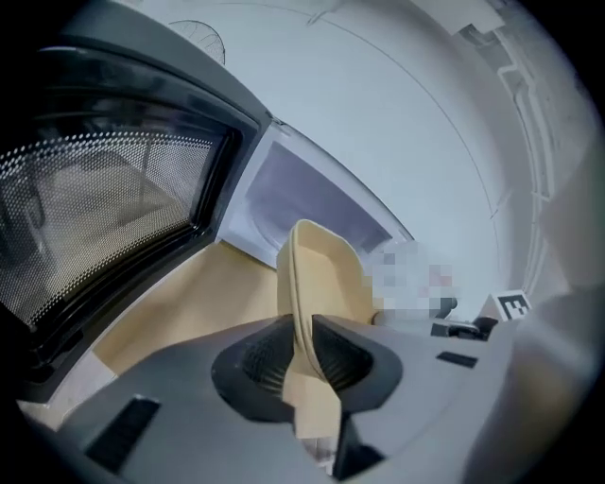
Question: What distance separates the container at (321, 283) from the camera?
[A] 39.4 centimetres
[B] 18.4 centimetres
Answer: B

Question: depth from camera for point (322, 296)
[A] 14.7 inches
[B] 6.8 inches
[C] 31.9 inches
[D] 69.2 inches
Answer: B

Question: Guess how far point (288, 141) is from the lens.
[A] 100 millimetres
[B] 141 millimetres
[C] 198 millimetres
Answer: C

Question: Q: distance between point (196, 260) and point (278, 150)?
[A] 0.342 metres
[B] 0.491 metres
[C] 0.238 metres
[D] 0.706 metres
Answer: C

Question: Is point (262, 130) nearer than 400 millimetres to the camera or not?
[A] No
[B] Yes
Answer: B

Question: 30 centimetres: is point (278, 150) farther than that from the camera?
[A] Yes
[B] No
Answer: B

